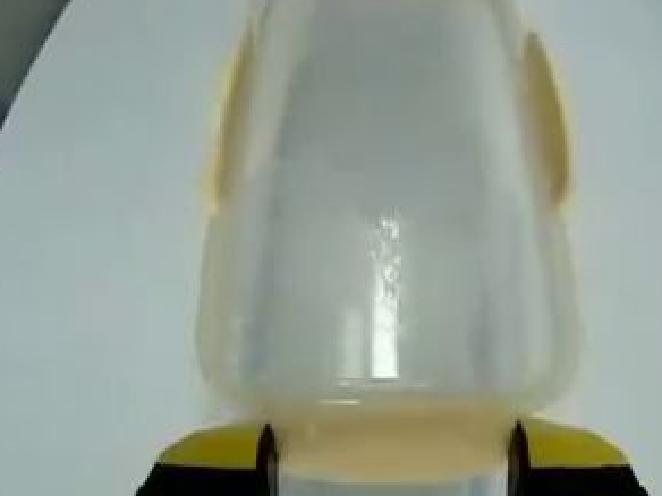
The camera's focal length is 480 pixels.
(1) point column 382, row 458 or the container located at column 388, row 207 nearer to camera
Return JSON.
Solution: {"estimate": "point column 382, row 458"}
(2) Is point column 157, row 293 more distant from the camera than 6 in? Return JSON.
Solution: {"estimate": true}
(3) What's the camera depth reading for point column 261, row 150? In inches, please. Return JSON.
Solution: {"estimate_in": 8}
